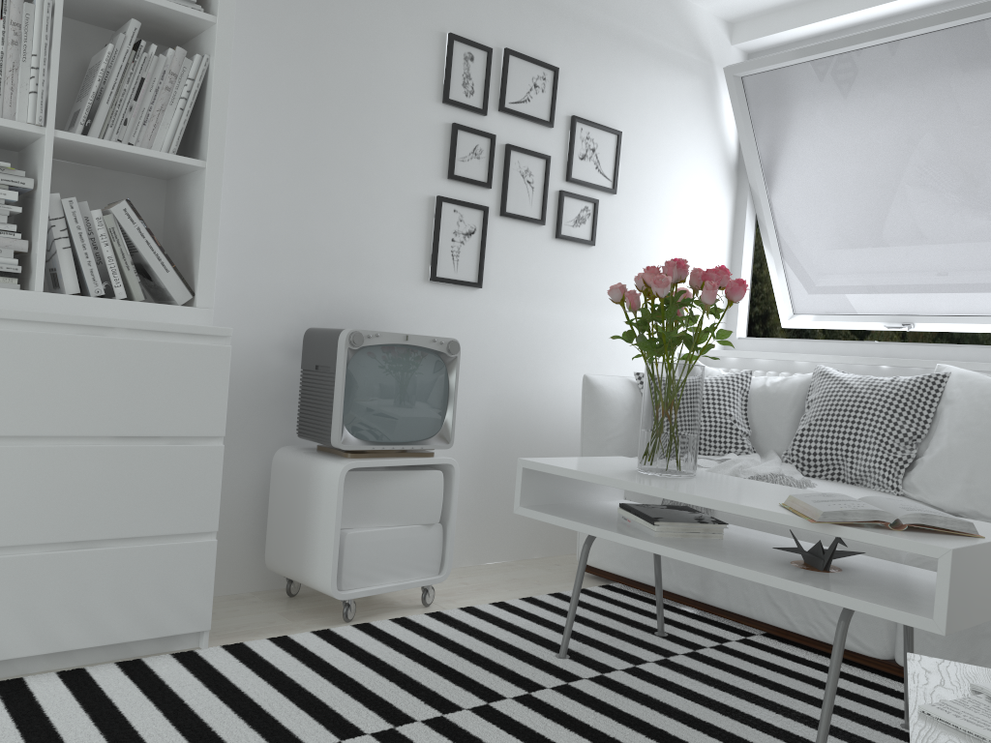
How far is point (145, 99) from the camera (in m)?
2.204
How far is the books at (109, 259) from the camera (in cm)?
217.9
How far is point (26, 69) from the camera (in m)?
2.025
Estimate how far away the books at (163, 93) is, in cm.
228.5
